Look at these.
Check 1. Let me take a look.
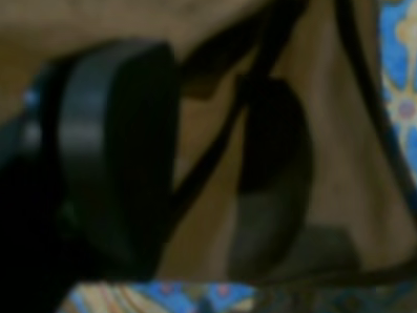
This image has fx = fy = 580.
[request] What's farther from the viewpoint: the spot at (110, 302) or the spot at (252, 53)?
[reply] spot at (110, 302)
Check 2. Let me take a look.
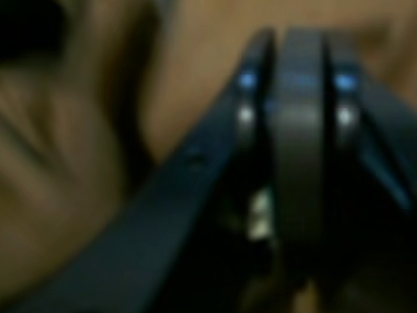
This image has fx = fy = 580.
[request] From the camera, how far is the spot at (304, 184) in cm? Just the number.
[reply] 9.4
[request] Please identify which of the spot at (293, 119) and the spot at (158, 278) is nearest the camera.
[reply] spot at (158, 278)
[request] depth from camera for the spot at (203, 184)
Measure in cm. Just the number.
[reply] 8.1
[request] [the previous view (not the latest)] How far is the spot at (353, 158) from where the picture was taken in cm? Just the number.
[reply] 16.1
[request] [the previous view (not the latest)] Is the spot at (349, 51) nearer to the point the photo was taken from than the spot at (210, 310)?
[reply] Yes
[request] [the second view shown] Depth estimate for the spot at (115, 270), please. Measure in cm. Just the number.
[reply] 6.8
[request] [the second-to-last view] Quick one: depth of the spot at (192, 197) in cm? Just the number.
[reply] 17.7
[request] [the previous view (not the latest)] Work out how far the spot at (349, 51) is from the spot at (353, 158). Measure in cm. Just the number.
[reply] 3.3
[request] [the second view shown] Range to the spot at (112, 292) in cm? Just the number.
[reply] 6.5
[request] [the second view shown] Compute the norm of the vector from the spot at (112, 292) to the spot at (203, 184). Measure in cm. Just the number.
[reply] 2.2
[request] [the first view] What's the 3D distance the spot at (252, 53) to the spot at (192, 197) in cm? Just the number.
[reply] 4.8
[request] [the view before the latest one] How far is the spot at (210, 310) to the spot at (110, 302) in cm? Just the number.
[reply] 3.4
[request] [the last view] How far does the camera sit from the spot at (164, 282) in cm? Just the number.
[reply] 6.6
